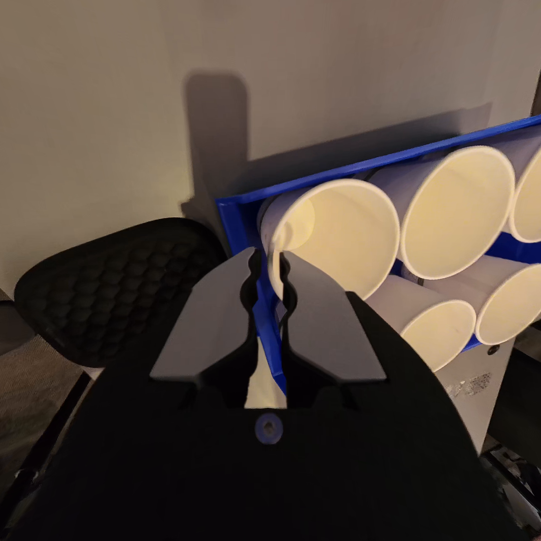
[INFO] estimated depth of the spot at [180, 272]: 8.5 inches
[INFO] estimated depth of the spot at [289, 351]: 2.7 inches
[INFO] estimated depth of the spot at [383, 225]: 5.8 inches
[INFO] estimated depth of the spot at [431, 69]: 8.5 inches
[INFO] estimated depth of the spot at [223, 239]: 9.2 inches
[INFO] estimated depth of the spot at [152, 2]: 6.0 inches
